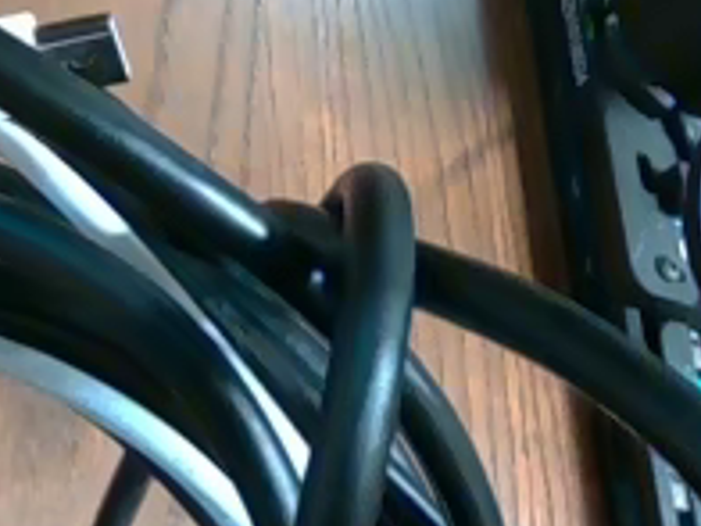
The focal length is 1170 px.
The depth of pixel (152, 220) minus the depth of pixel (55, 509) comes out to -14.2 cm.
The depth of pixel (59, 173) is 10.8 cm.
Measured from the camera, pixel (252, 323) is 10.4 cm away.
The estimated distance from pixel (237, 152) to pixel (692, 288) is 14.6 cm.
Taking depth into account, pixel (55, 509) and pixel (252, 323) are 15.8 cm apart.
